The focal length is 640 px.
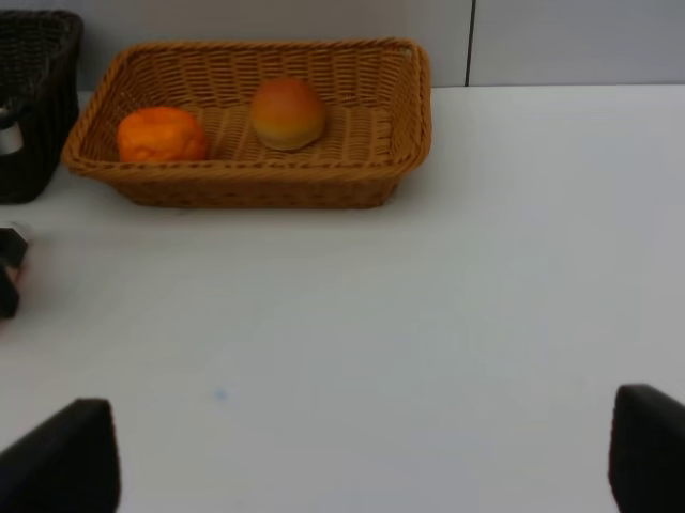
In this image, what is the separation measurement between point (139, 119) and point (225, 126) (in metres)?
0.108

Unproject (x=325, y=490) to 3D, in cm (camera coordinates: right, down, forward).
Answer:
(-0.9, 13.4, 38.1)

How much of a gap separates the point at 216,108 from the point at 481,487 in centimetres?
43.8

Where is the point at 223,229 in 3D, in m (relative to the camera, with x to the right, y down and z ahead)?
(-0.098, -0.027, 0.539)

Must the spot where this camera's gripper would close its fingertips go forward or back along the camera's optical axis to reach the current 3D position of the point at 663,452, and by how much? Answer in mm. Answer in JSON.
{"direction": "back", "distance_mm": 18}

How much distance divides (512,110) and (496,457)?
36.0cm

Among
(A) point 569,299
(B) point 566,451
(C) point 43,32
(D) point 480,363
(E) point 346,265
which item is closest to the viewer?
(B) point 566,451

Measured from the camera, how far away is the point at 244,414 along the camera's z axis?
419 millimetres

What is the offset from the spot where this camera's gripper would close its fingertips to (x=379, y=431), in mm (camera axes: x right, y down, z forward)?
(19, 75, 284)

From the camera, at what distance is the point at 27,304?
496mm

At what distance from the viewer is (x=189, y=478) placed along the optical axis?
392 mm

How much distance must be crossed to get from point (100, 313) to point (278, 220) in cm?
15.8

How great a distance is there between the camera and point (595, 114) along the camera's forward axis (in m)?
0.610

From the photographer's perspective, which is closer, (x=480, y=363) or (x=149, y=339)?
(x=480, y=363)

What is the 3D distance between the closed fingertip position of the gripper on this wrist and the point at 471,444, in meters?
0.296

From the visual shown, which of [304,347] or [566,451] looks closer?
[566,451]

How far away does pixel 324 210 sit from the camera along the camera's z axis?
54.5cm

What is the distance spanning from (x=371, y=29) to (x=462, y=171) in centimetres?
16.8

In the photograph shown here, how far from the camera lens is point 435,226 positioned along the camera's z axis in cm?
52.4

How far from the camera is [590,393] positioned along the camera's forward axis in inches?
16.23

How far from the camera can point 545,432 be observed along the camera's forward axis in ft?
1.300

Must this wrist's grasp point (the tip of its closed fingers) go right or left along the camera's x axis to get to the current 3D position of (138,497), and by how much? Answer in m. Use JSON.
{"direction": "left", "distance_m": 0.125}

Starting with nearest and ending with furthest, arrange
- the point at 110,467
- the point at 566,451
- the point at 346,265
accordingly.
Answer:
the point at 110,467
the point at 566,451
the point at 346,265

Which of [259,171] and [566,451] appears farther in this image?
[259,171]

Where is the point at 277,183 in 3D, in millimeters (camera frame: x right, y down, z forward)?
(-50, -62, 505)

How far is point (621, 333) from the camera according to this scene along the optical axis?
0.441 m

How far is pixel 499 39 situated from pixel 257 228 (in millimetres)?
296
